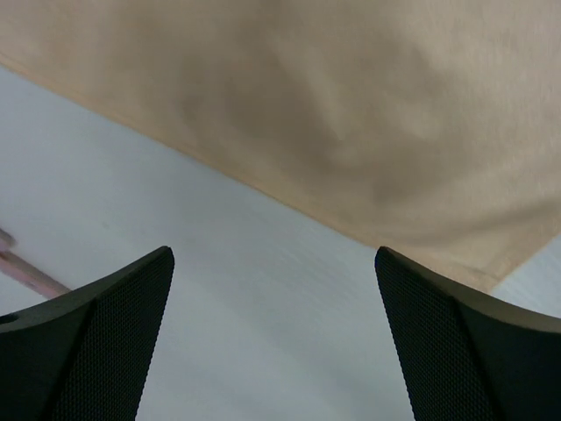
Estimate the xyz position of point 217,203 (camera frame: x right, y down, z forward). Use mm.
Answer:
(-35, -5, 192)

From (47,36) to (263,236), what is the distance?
146mm

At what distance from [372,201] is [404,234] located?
25 mm

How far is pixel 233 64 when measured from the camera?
0.496 feet

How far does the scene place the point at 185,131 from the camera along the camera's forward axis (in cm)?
17.3

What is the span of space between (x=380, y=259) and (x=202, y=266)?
0.382 feet

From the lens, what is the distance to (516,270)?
6.74 inches

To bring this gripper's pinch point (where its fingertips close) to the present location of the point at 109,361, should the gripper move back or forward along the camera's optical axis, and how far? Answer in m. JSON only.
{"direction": "back", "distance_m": 0.055}

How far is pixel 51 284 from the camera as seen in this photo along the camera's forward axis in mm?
260

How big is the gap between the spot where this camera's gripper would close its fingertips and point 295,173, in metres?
0.045

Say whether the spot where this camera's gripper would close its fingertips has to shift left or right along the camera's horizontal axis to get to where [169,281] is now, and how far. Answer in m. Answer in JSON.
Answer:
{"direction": "left", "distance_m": 0.044}

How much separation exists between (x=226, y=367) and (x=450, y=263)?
188 millimetres

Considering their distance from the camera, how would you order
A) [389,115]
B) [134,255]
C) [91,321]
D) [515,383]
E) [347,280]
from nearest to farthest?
[515,383] → [91,321] → [389,115] → [347,280] → [134,255]

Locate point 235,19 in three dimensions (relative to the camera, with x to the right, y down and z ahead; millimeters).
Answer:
(-19, -80, 142)

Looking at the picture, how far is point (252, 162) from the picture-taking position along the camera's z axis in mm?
174

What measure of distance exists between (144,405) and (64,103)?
0.964 feet

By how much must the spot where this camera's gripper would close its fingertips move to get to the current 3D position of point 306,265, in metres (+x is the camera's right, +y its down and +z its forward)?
(0.018, 0.012, 0.051)

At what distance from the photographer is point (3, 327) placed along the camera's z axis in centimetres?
6.5

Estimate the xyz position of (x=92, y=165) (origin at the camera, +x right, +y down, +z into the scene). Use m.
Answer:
(-0.110, -0.027, 0.199)

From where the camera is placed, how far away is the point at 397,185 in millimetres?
163

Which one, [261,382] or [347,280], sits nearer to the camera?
[347,280]

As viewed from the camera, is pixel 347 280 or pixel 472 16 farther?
pixel 347 280

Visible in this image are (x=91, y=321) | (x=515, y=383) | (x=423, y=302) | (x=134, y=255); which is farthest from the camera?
(x=134, y=255)

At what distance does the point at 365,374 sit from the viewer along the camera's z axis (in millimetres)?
238

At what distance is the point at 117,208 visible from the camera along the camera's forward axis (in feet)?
0.692

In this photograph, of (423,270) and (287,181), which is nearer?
(423,270)

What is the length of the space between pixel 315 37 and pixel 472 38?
0.059 metres
